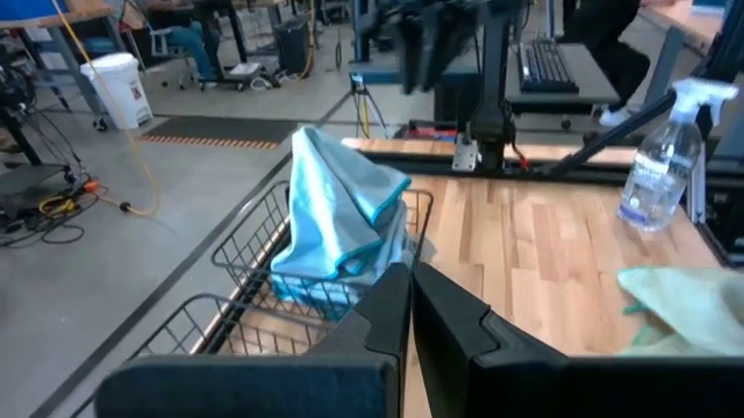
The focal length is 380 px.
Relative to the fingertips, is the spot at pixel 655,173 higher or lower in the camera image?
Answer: higher
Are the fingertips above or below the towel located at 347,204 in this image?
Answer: below
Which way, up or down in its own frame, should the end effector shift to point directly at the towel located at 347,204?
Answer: down
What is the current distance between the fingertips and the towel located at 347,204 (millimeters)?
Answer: 388 millimeters
